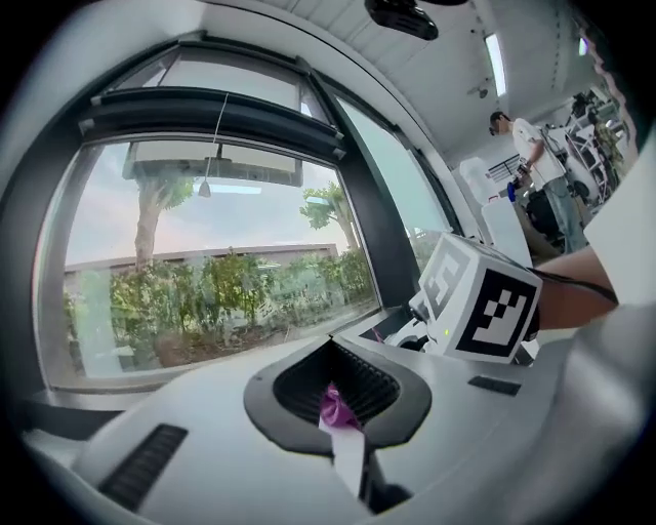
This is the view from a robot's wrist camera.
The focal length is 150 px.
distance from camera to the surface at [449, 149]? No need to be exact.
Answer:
Roughly 2.48 m from the viewpoint.
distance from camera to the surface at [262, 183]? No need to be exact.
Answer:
Roughly 0.37 m from the viewpoint.
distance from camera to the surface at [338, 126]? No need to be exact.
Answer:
Roughly 0.50 m from the viewpoint.
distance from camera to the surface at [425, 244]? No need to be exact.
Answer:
Roughly 0.86 m from the viewpoint.
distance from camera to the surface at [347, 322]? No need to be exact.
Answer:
Roughly 0.38 m from the viewpoint.
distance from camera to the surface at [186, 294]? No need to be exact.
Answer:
Roughly 0.22 m from the viewpoint.
